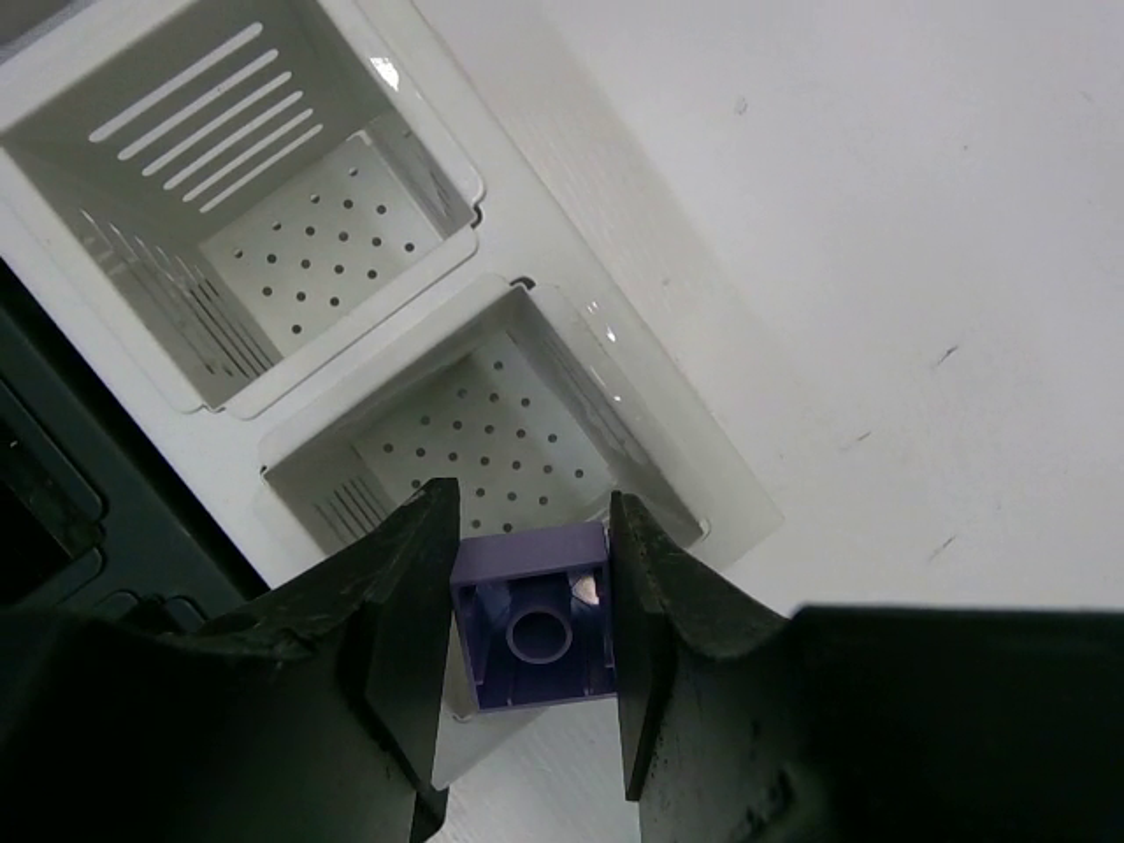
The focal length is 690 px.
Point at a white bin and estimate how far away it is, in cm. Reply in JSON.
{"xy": [255, 197], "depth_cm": 24.7}
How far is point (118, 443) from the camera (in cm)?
15.2
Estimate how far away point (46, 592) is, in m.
0.15
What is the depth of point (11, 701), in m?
0.03
